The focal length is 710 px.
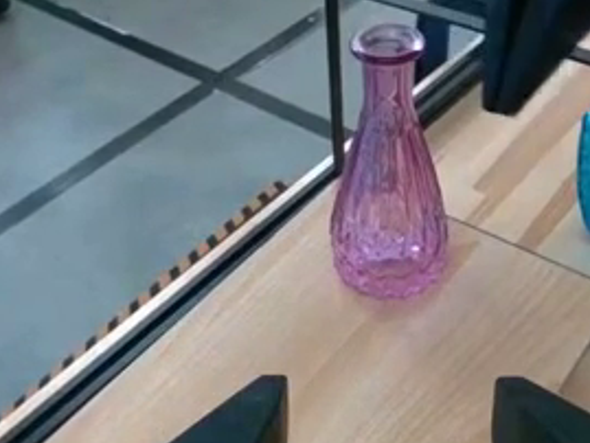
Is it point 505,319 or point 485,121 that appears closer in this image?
point 505,319

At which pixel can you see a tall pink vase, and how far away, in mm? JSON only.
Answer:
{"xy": [384, 180], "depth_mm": 399}

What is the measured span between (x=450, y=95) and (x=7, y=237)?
59.73 inches

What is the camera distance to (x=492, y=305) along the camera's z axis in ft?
1.291

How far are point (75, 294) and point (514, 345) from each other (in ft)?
4.783

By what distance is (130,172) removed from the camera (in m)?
2.006

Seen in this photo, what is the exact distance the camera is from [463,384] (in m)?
0.357

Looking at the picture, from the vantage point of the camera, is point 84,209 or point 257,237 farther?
point 84,209

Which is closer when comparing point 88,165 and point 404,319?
point 404,319

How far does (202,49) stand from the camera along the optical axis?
248.3cm

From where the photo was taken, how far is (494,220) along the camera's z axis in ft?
1.664

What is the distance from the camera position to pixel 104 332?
5.231ft

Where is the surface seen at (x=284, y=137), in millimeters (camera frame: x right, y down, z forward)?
(-28, -237, 2066)

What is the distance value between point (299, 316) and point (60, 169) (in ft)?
5.827

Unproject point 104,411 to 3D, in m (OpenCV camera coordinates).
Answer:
(-0.100, 0.100, 0.371)

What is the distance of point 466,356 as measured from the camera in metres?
0.370

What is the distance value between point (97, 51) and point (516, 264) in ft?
7.676

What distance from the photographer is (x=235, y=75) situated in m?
2.332
